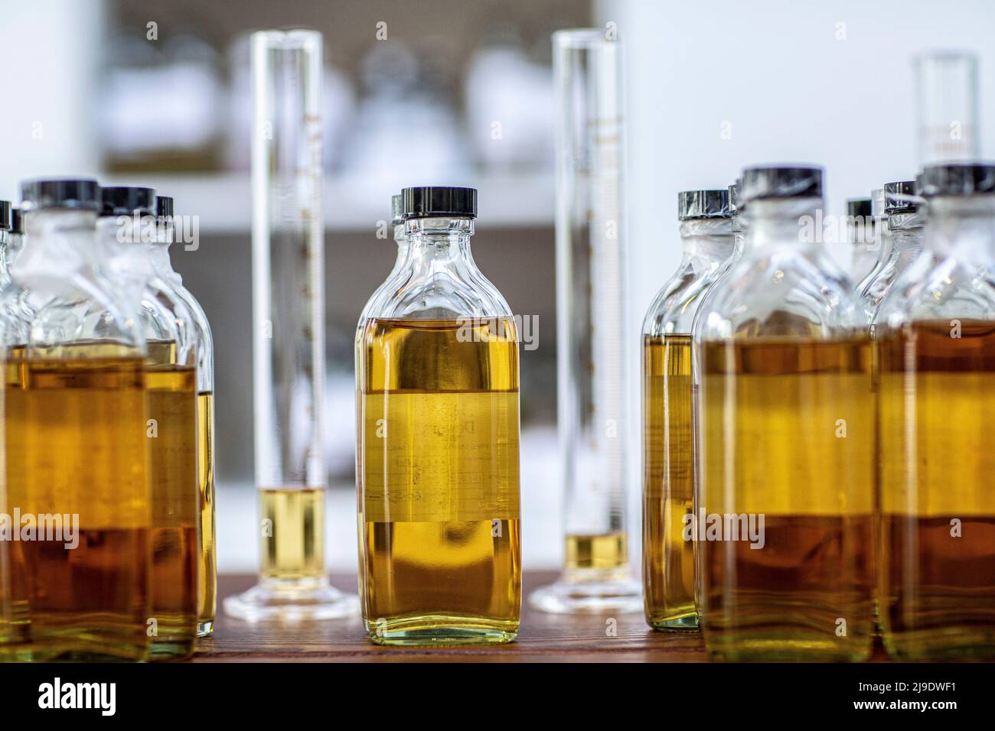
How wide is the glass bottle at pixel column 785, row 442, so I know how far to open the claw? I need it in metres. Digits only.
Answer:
0.058
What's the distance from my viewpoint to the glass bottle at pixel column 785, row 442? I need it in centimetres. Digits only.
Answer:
58.0
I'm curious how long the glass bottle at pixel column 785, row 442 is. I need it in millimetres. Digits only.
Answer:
165
